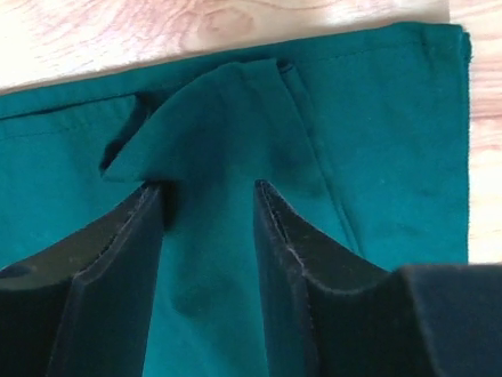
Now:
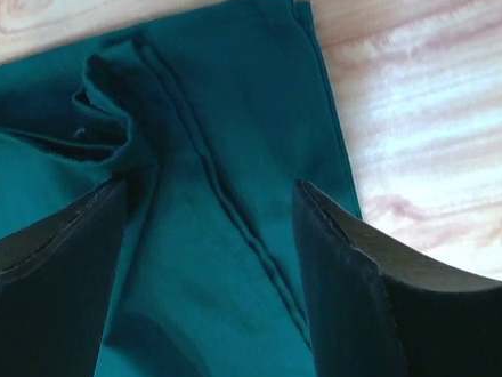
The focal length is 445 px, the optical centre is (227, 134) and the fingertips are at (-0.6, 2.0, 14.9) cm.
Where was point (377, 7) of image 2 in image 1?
out of view
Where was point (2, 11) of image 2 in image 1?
[192, 31]
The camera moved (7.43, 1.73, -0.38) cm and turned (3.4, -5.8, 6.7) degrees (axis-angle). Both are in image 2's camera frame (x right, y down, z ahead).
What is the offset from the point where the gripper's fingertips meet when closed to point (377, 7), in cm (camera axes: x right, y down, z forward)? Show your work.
Same point in image 1: out of view, so can't triangulate
Depth by eye ~ 13.0 cm
Right of the camera = (x - centre x) * depth / focal length = (377 - 227) * 13.0 / 445 = 4.4 cm
Down from the camera = (y - centre y) * depth / focal length = (7 - 134) * 13.0 / 445 = -3.7 cm
From the fingertips = (right, down, depth) - fingertips = (4.4, -3.7, 13.0) - (-0.6, 2.0, 14.9) = (5.0, -5.7, -1.9) cm
Would the fingertips close on that exact spot? no
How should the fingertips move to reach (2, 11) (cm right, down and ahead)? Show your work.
Same point in image 1: (192, 31)
Lens distortion: small
With the camera's turn undone = (192, 31) rotated by (-3.4, 5.8, -6.7) degrees = (227, 61)
Shift in x = 227 - 2 = 225 px
Pixels from centre = 227 - 227 = 0 px
Depth = (focal length * move right - pixels from centre * move ahead) / shift = (445 * 7.43 - 0 * (-0.38)) / 225 = (3306.35 - 0) / 225 = 3306.35 / 225 = 14.7 cm
Right of the camera = (x - centre x) * depth / focal length = (2 - 227) * 14.7 / 445 = -7.4 cm
Down from the camera = (y - centre y) * depth / focal length = (11 - 134) * 14.7 / 445 = -4.1 cm
From the fingertips = (right, down, depth) - fingertips = (-7.4, -4.1, 14.7) - (-0.6, 2.0, 14.9) = (-6.8, -6.1, -0.2) cm
Would the fingertips close on that exact spot? no
